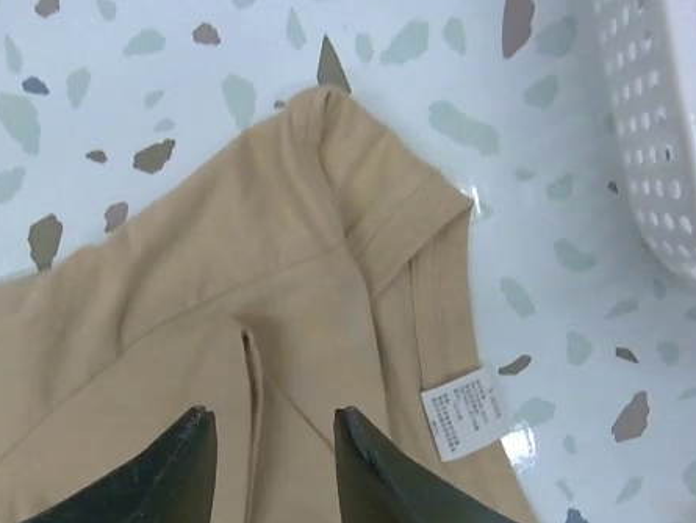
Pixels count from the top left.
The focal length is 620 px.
The white label stays where it is. Does the basket at (688, 119) need to be moved left or right to reach it?
=> Left
Down or up in the picture: which way must the basket at (688, 119) go to end up at the white label?
=> Down
Seen from the camera, does the basket at (688, 119) have to move closer or farther to get over to the white label?
=> Farther
Estimate the width of the white label: is it above 2 cm?
=> Yes
